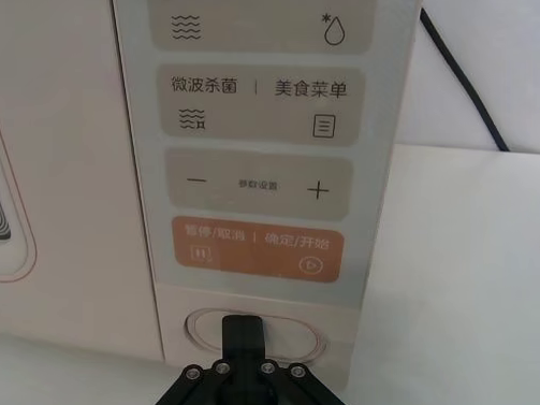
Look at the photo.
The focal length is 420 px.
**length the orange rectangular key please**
2.4 inches.

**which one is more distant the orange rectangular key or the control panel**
The orange rectangular key.

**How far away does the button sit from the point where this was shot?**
6.7 inches.

